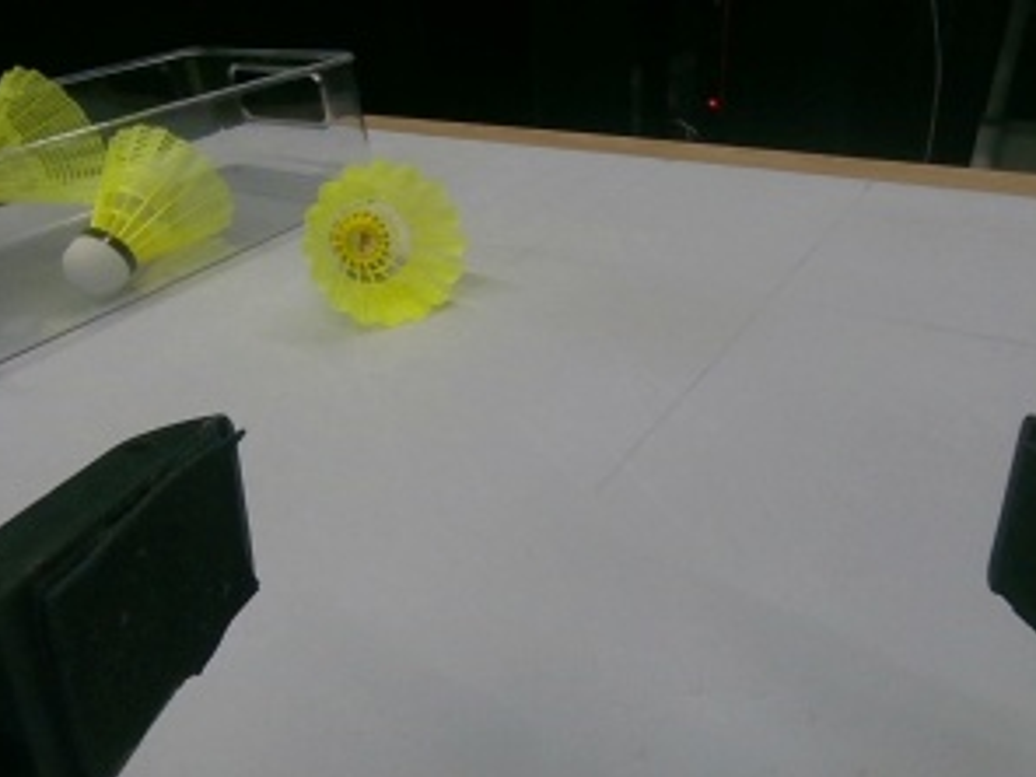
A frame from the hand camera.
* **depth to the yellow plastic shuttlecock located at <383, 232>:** 12 in
